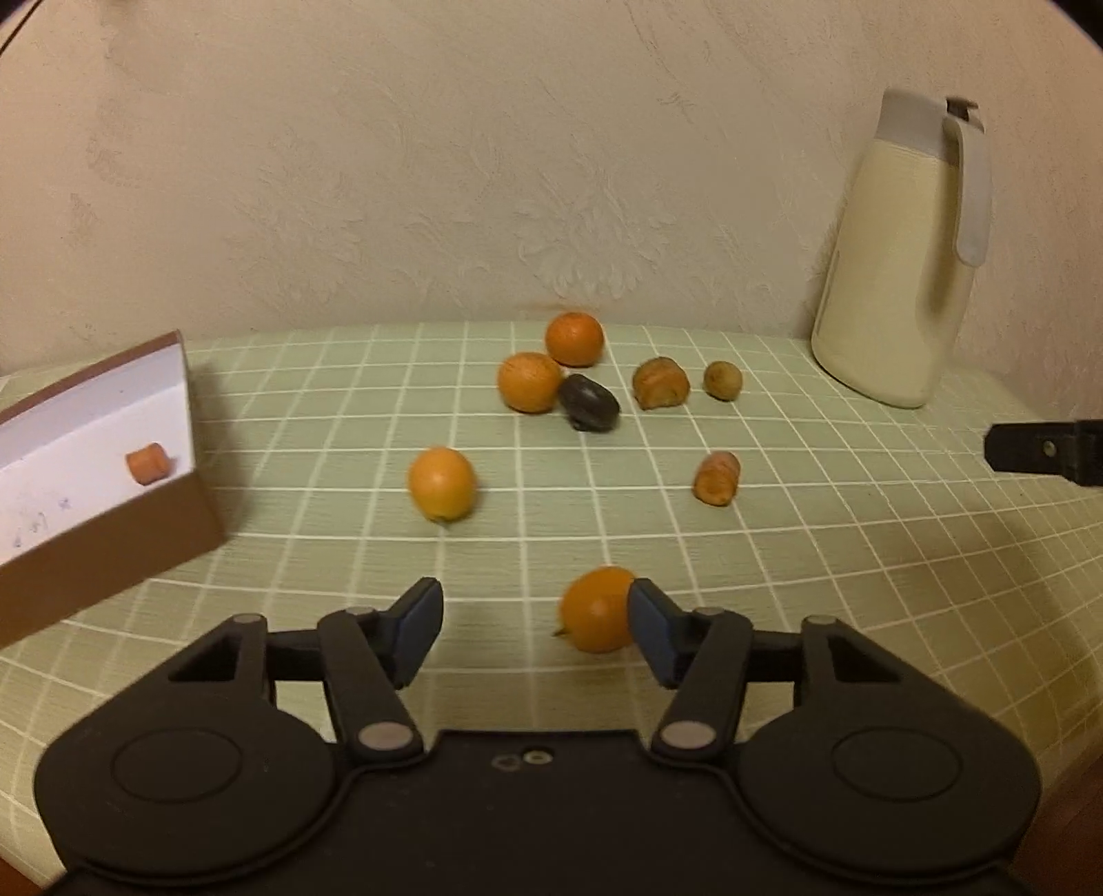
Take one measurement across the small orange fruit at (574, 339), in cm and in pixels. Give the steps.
Real span ≈ 4.2 cm
Opposite edges: (545, 339), (604, 339)
Span in pixels = 604 - 545 = 59 px
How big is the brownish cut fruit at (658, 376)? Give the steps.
Real span ≈ 3.2 cm
Opposite edges: (655, 358), (665, 406)
Span in pixels = √((665 - 655)² + (406 - 358)²) = 49 px
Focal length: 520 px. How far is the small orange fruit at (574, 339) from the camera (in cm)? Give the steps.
Distance = focal length · real span / span in pixels = 520 · 4.2 / 59 = 37.0 cm
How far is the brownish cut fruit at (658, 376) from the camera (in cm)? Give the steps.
Distance = focal length · real span / span in pixels = 520 · 3.2 / 49 = 34.0 cm
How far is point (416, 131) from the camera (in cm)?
34.0
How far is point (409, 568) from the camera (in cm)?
22.0
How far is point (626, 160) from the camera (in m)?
0.37
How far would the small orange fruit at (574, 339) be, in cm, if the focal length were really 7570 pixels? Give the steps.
Distance = focal length · real span / span in pixels = 7570 · 4.2 / 59 = 538.9 cm
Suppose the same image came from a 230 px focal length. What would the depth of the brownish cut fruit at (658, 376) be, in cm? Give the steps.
Distance = focal length · real span / span in pixels = 230 · 3.2 / 49 = 15.0 cm
